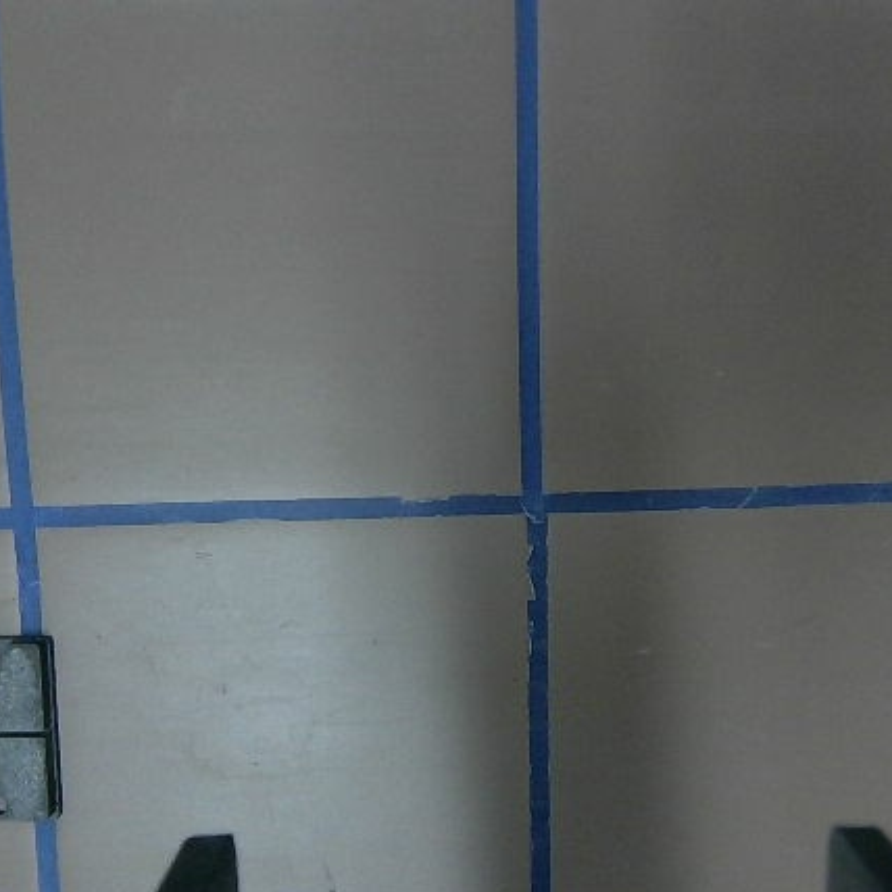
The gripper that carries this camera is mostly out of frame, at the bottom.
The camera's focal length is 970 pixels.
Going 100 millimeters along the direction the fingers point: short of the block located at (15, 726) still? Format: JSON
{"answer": true}

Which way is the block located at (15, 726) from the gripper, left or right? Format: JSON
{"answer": "left"}

